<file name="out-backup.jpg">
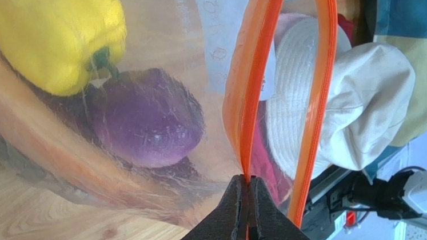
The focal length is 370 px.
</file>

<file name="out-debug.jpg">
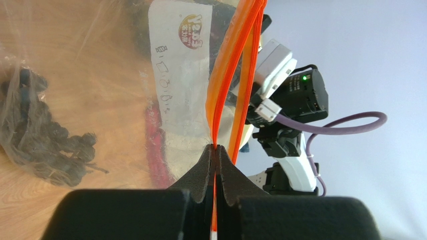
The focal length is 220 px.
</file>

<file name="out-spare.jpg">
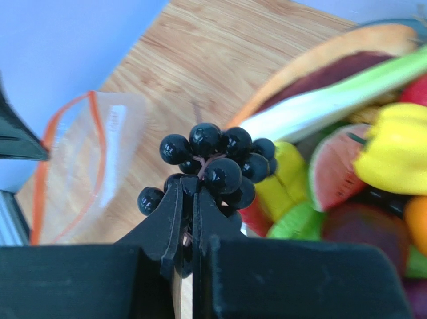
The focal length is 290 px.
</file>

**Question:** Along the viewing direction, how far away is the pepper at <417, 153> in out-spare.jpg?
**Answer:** About 25.1 cm.

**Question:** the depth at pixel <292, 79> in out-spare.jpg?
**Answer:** The depth is 36.6 cm.

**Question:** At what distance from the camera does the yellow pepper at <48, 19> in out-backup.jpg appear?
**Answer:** That's 22.4 cm.

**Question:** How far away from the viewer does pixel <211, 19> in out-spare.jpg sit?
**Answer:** Its depth is about 59.6 cm.

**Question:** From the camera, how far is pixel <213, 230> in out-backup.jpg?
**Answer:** Roughly 9.0 cm.

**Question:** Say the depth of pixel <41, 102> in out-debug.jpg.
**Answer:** Somewhere near 27.6 cm.

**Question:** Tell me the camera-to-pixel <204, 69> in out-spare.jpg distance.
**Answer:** I'd say 56.3 cm.

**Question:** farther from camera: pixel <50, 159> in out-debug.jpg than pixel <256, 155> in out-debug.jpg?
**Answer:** no

